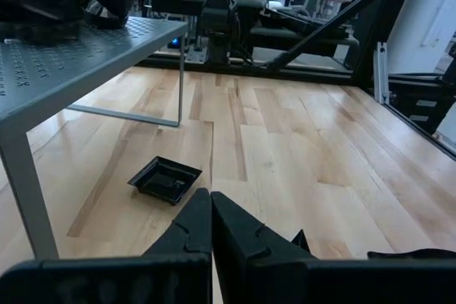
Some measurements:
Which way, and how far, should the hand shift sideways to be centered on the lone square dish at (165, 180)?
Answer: 3.8 cm to the left
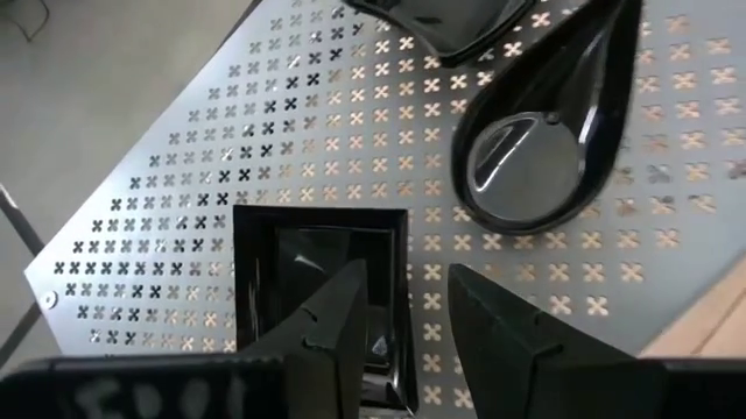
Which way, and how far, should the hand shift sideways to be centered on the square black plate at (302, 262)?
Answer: 3.9 cm to the left
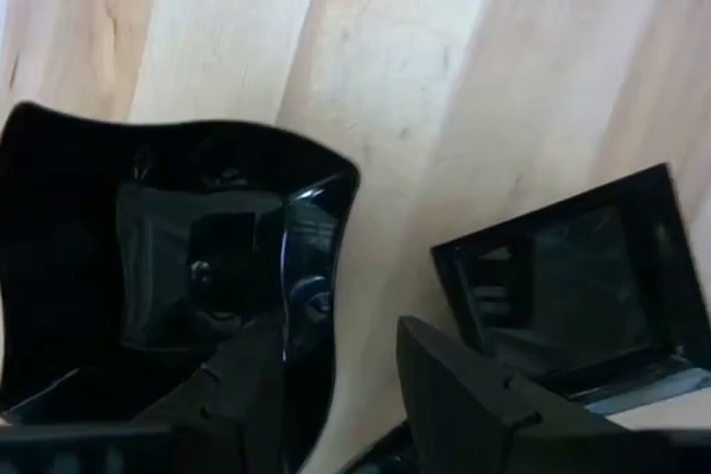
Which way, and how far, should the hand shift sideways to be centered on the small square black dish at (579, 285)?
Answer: 6.8 cm to the right
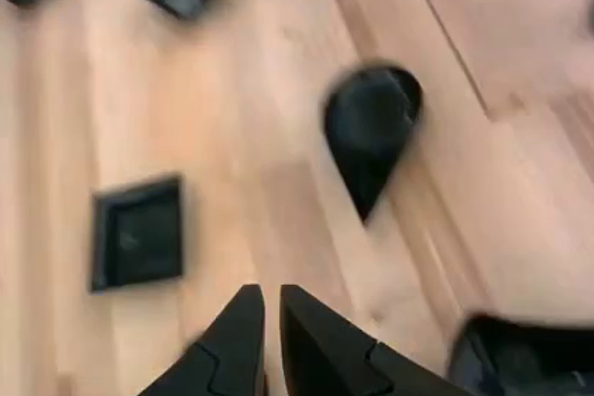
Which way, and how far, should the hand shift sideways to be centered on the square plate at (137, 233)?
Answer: 7.1 cm to the left
